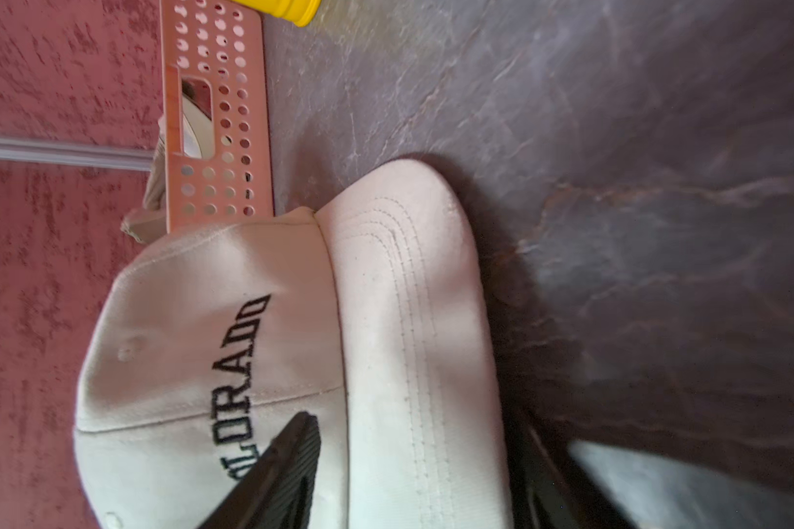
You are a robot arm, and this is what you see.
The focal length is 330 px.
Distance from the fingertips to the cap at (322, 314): 6.6 cm.
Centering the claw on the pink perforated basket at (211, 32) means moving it 18.0 cm to the left and 11.5 cm up.
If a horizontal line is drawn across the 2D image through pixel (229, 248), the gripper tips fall below it.
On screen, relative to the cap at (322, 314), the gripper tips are lower.
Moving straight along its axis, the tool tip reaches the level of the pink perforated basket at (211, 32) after 27.8 cm.
